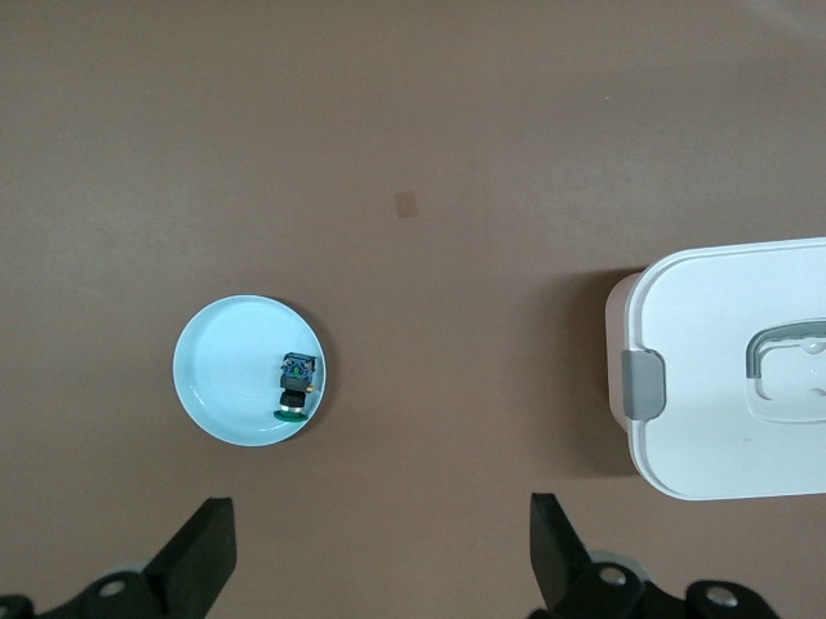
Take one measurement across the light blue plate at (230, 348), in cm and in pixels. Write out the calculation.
True size ≈ 18.3 cm
Edge pixels: (249, 295), (249, 445)
Size in the image = 445 − 295 = 150 px
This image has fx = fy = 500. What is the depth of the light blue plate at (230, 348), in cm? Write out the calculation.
Distance = focal length × true size ÷ size in the image = 500 × 18.3 ÷ 150 = 61.0 cm
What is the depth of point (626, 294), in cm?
47.5
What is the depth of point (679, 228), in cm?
59.0
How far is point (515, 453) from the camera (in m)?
0.620
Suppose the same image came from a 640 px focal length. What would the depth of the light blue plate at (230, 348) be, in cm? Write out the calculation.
Distance = focal length × true size ÷ size in the image = 640 × 18.3 ÷ 150 = 78.1 cm
